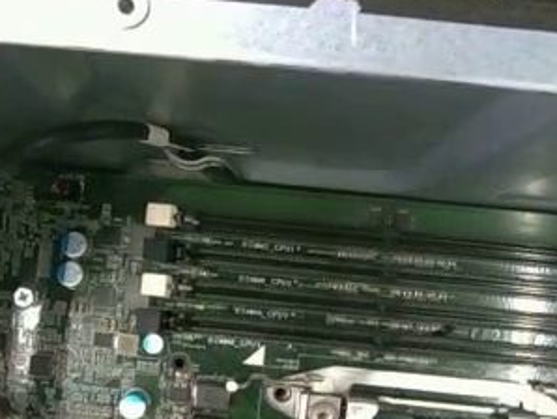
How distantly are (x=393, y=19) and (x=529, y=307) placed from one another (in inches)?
6.62

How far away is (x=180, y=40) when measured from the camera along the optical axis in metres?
0.08

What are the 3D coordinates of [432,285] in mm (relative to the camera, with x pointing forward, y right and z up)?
(230, 47, -23)

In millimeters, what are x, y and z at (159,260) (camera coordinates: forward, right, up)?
(210, -34, -15)

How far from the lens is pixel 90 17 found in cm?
8.2

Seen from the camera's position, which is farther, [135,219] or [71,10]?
[135,219]

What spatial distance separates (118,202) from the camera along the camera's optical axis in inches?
8.96

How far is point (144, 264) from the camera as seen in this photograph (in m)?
0.21

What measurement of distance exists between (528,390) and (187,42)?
0.18m

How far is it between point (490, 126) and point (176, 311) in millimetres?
111

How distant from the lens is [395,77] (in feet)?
0.28

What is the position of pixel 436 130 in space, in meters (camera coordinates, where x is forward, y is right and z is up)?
(0.160, 0.033, 0.016)

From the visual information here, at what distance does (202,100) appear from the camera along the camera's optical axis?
0.16 m

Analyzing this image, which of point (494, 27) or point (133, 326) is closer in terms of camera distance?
point (494, 27)

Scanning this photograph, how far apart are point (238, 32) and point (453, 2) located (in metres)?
0.02

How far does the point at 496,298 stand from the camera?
9.10 inches

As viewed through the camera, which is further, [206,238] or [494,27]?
[206,238]

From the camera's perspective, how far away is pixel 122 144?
19.6 centimetres

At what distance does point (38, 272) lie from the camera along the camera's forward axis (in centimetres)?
22.3

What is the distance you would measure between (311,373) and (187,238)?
5.6 cm
